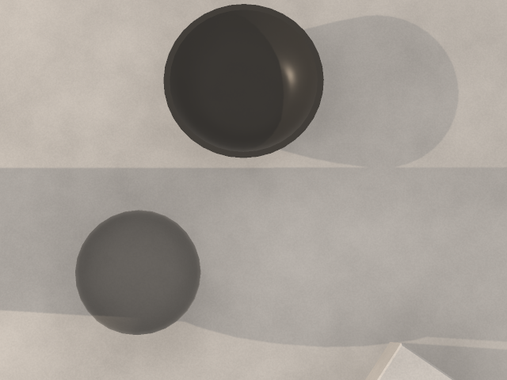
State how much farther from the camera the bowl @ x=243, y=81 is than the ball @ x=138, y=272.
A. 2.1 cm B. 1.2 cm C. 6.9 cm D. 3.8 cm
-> C
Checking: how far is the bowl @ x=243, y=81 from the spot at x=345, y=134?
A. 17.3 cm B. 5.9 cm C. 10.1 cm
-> B
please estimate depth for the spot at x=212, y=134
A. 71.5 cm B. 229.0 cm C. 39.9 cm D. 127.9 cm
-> C
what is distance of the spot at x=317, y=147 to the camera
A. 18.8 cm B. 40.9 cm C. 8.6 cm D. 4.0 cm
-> B
